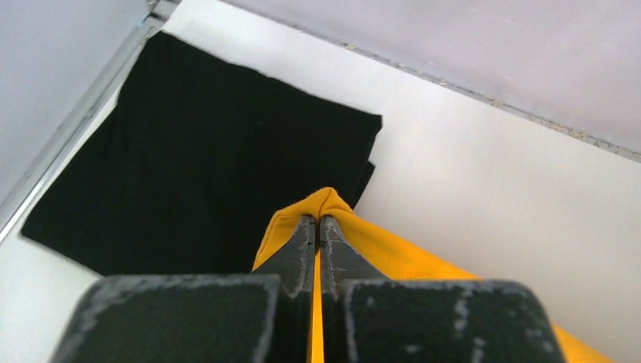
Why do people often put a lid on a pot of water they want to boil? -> The lid keeps heat in, so the water boils sooner.
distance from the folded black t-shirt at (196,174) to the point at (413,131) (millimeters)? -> 217
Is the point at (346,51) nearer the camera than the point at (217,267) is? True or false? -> false
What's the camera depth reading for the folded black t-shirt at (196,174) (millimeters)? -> 305
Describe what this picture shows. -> A dark gripper is at a piece of orange cloth, with a folded black cloth lying next to it on a white surface.
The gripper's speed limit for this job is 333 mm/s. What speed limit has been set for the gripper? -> 333 mm/s
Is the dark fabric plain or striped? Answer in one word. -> Plain
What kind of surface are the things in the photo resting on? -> They are resting on a plain, smooth white surface.
